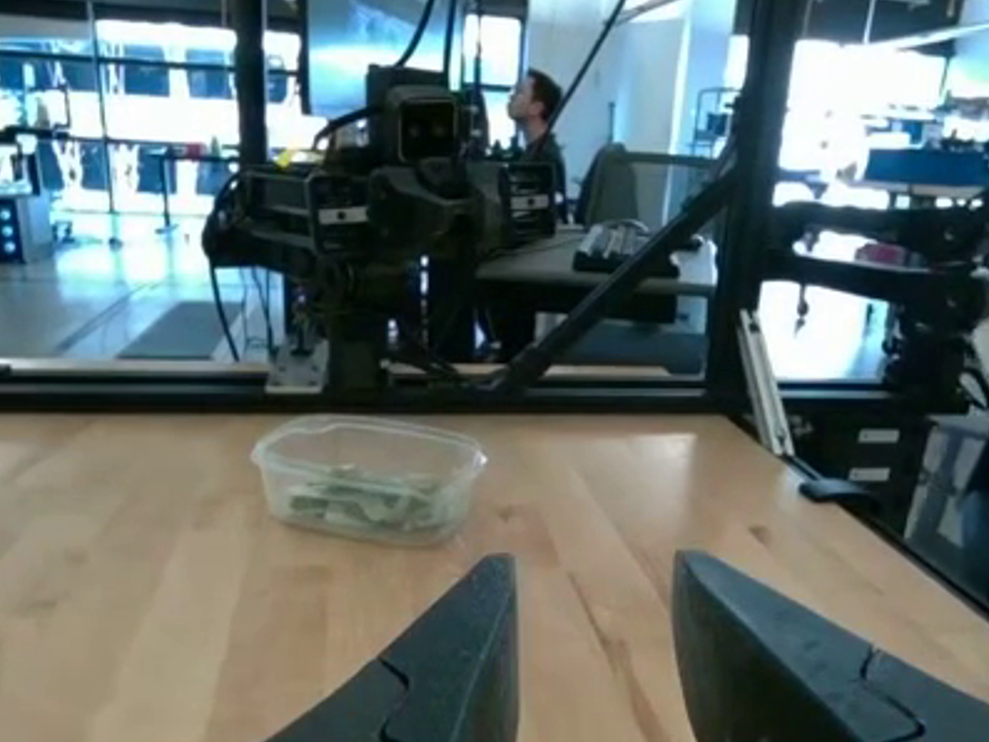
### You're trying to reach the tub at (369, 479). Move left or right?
left

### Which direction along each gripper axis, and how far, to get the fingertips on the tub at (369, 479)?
left by 10.2 cm, down by 14.2 cm, forward by 37.0 cm

